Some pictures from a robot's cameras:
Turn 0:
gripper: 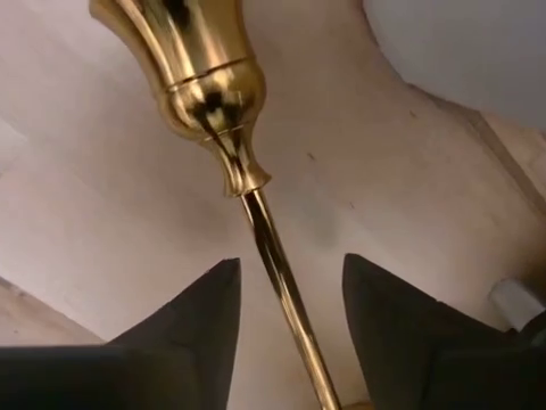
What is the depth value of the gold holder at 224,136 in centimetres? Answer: The distance between the lens and the gold holder at 224,136 is 7.7 cm.
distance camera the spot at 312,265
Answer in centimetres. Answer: Seen from the camera, the spot at 312,265 lies at a depth of 12.2 cm.
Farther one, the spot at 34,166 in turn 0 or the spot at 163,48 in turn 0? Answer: Between the spot at 34,166 in turn 0 and the spot at 163,48 in turn 0, the more distant from the lens is the spot at 34,166 in turn 0.
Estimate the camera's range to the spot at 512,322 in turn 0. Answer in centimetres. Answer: The spot at 512,322 in turn 0 lies at roughly 12.1 cm from the camera.
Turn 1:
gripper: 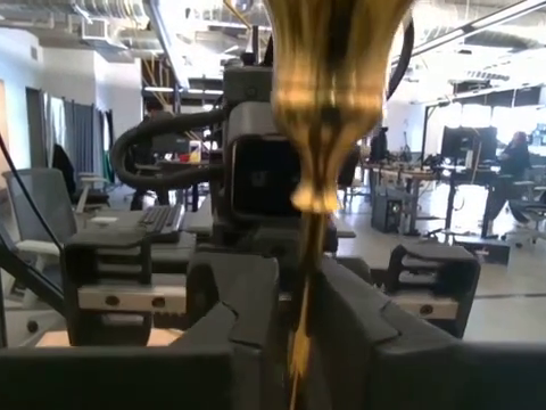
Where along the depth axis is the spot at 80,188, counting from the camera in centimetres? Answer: The photo places the spot at 80,188 at a depth of 380.0 cm.
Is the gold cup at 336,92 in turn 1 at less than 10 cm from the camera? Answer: yes
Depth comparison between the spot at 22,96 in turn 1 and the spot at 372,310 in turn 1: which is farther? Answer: Comparing the spot at 22,96 in turn 1 with the spot at 372,310 in turn 1, the object at greater depth is the spot at 22,96 in turn 1.
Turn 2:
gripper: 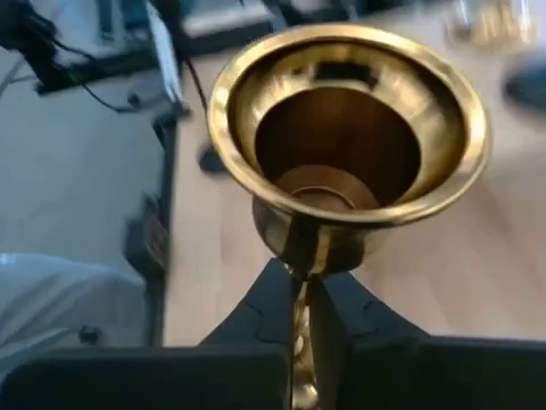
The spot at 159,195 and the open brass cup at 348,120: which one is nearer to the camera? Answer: Of the spot at 159,195 and the open brass cup at 348,120, the camera is closer to the open brass cup at 348,120.
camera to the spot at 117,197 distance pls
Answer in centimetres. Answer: In camera coordinates, the spot at 117,197 has a depth of 163.4 cm.
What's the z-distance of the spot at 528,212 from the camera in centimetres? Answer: The camera is separated from the spot at 528,212 by 34.8 cm.
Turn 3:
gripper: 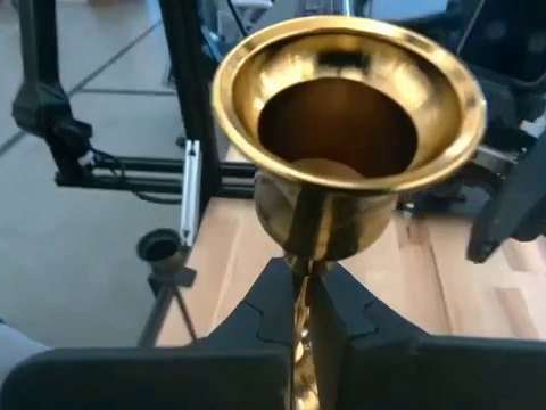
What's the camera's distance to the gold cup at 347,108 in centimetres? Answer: The gold cup at 347,108 lies at roughly 8.7 cm from the camera.
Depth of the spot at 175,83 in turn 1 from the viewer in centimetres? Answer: The spot at 175,83 in turn 1 appears at a camera distance of 494.8 cm.
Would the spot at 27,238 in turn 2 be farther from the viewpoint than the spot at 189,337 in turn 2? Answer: yes
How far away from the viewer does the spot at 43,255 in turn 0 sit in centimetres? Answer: The depth at the spot at 43,255 in turn 0 is 11.3 cm.
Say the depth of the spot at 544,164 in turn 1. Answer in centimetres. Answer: The camera's distance to the spot at 544,164 in turn 1 comes out to 451.5 cm.
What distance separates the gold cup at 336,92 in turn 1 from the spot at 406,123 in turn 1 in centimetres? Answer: A string stretched from the gold cup at 336,92 in turn 1 to the spot at 406,123 in turn 1 would measure 538.2 cm.
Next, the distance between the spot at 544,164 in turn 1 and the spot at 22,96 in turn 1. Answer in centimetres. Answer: The distance from the spot at 544,164 in turn 1 to the spot at 22,96 in turn 1 is 676.0 cm.
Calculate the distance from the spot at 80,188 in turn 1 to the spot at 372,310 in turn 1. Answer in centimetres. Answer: Measured in 3D, the distance from the spot at 80,188 in turn 1 to the spot at 372,310 in turn 1 is 426.3 cm.
